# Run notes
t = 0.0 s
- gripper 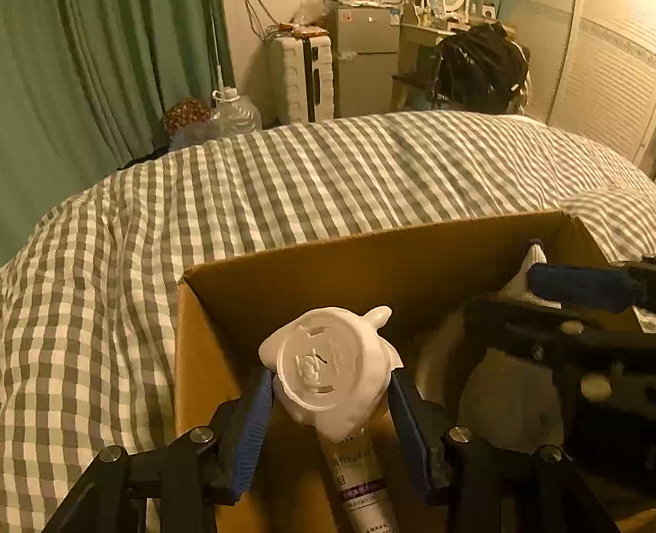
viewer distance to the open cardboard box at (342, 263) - 141 mm
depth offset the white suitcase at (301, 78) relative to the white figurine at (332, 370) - 1368 mm
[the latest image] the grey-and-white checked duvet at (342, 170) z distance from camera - 312 mm
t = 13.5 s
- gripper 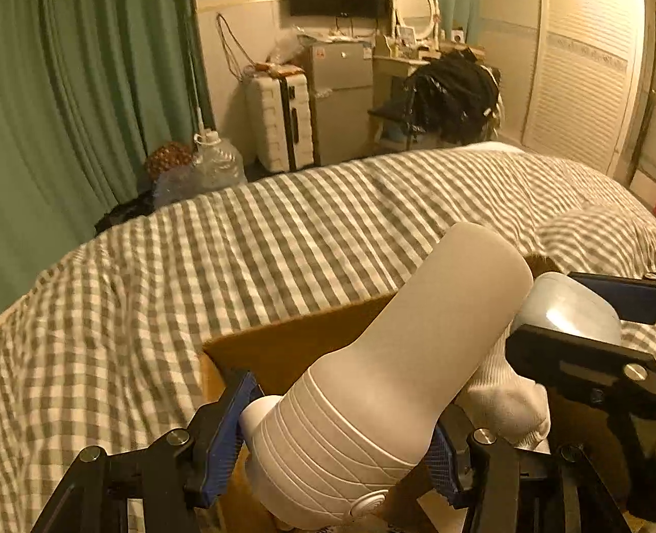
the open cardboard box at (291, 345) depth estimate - 156 mm
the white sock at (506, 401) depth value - 131 mm
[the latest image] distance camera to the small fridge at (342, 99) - 1692 mm
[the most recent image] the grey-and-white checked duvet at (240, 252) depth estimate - 313 mm
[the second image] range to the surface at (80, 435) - 130 mm
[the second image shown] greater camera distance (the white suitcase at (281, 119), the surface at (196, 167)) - the white suitcase at (281, 119)
